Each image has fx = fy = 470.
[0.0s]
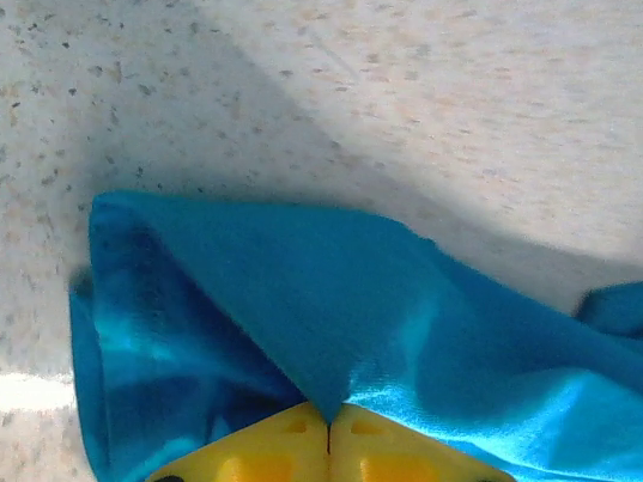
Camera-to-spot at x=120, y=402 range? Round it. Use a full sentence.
The spot at x=120, y=402 sits 7 inches from the camera.
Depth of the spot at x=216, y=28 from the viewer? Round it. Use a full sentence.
The spot at x=216, y=28 is at a depth of 6 inches.
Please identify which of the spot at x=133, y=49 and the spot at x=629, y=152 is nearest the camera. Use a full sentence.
Depth-wise, of the spot at x=133, y=49 and the spot at x=629, y=152, the nearer is the spot at x=133, y=49.
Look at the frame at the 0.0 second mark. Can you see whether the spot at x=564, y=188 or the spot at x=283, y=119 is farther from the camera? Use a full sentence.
Comparing how far the spot at x=564, y=188 and the spot at x=283, y=119 are from the camera, the farther is the spot at x=564, y=188.
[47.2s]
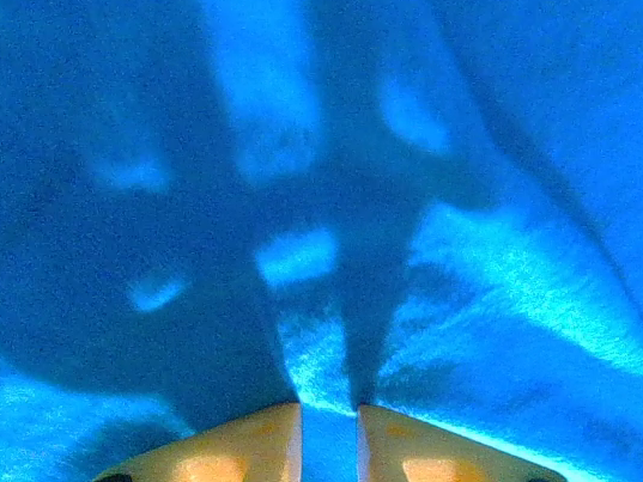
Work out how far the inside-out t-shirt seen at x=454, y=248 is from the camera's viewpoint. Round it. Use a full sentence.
The z-distance from the camera to the inside-out t-shirt seen at x=454, y=248 is 3 inches.
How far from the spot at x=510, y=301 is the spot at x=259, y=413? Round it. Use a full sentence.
The real-world distance between the spot at x=259, y=413 and the spot at x=510, y=301 is approximately 2 inches.
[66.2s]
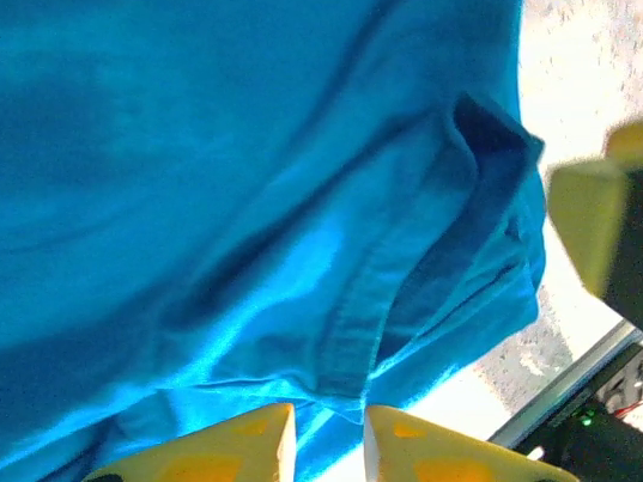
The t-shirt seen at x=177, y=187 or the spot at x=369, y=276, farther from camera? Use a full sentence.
Out of the t-shirt seen at x=177, y=187 and the spot at x=369, y=276, the one further from the camera is the spot at x=369, y=276.
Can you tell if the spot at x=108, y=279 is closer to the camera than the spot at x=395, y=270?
Yes.
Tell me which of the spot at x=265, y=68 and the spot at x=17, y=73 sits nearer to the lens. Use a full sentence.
In the comparison between the spot at x=265, y=68 and the spot at x=17, y=73, the closer to the camera is the spot at x=17, y=73.
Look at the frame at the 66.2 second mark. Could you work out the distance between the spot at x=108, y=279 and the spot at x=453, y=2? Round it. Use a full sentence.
Between the spot at x=108, y=279 and the spot at x=453, y=2, the distance is 6 inches.
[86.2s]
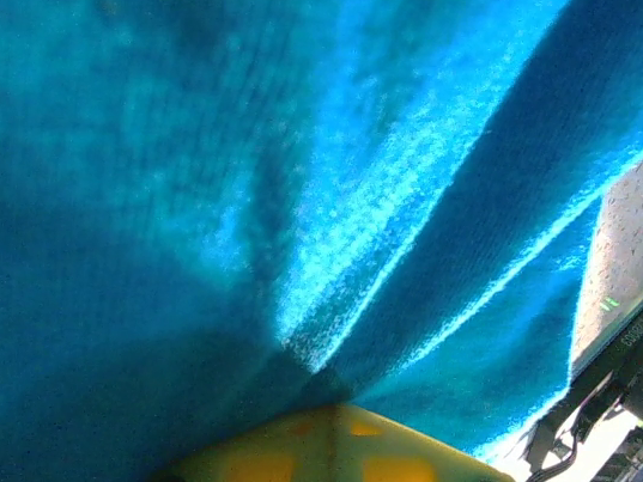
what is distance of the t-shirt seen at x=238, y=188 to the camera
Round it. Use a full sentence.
Looking through the camera, the t-shirt seen at x=238, y=188 is about 2 inches away.
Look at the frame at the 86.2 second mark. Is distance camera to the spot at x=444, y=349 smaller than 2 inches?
No.
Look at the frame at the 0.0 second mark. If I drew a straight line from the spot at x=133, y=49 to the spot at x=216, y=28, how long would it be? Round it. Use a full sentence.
Measured point to point, the spot at x=133, y=49 and the spot at x=216, y=28 are 1 inch apart.
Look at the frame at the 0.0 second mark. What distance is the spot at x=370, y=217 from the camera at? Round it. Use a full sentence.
Measured from the camera, the spot at x=370, y=217 is 8 inches away.
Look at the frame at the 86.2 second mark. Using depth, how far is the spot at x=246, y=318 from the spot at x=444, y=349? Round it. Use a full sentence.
The actual distance between the spot at x=246, y=318 and the spot at x=444, y=349 is close to 2 inches.
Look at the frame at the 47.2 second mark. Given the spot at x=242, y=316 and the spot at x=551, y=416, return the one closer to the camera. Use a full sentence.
Measured from the camera, the closer of the spot at x=242, y=316 and the spot at x=551, y=416 is the spot at x=242, y=316.
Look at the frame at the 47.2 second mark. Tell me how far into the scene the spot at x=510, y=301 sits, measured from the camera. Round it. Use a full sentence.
From where the picture was taken, the spot at x=510, y=301 is about 3 inches away.
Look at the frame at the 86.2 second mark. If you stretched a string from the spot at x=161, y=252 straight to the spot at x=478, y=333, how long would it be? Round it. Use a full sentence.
The real-world distance between the spot at x=161, y=252 and the spot at x=478, y=333 is approximately 3 inches.
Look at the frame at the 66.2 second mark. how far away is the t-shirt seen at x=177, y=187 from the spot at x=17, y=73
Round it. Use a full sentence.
The estimated distance from the t-shirt seen at x=177, y=187 to the spot at x=17, y=73 is 2 inches.
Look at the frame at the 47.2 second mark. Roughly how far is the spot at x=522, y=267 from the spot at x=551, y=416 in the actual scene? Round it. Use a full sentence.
A straight line from the spot at x=522, y=267 to the spot at x=551, y=416 would be 2 inches long.
